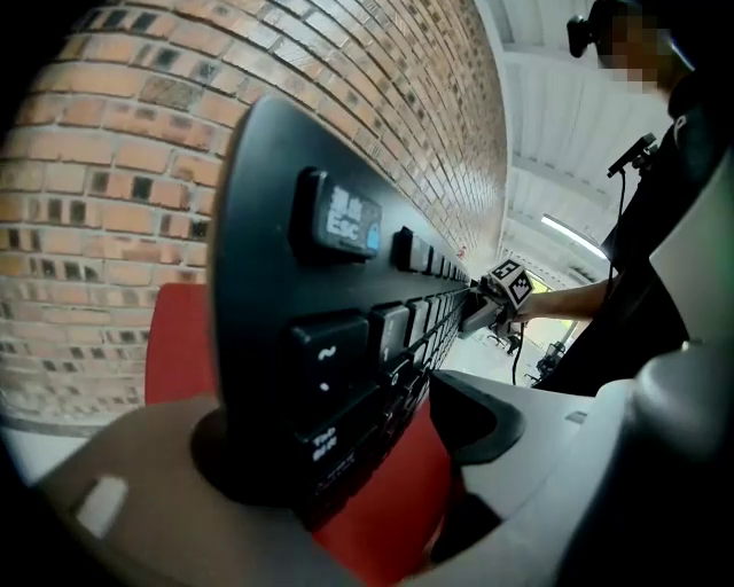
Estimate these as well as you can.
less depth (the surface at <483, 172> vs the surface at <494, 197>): surface at <483, 172>
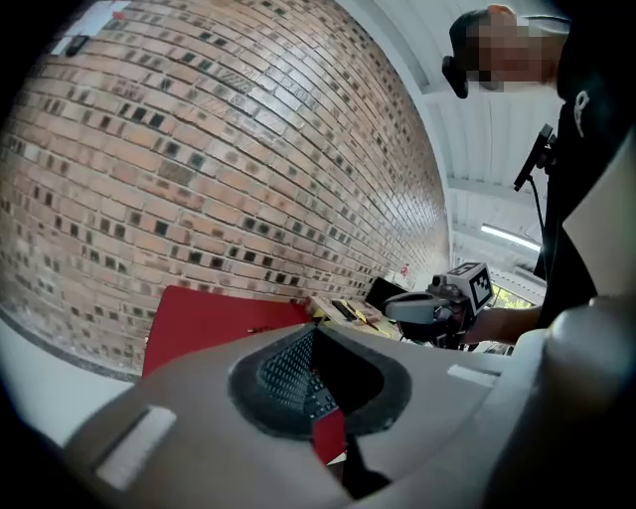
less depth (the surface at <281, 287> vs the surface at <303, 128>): surface at <303, 128>
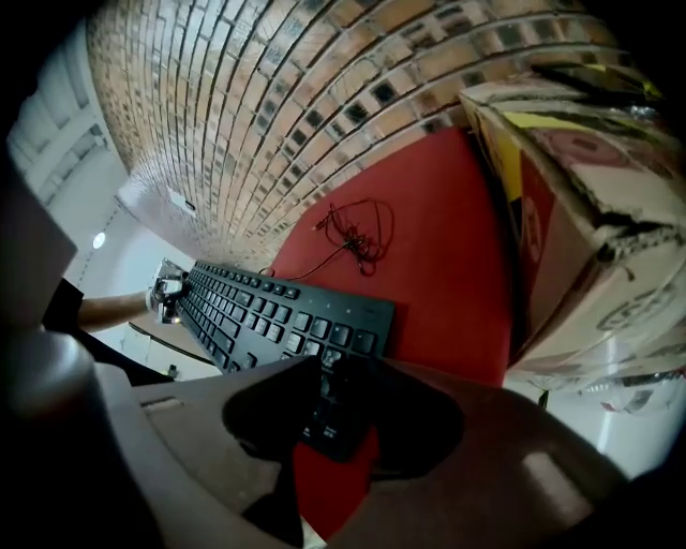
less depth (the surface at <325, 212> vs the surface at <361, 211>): surface at <361, 211>
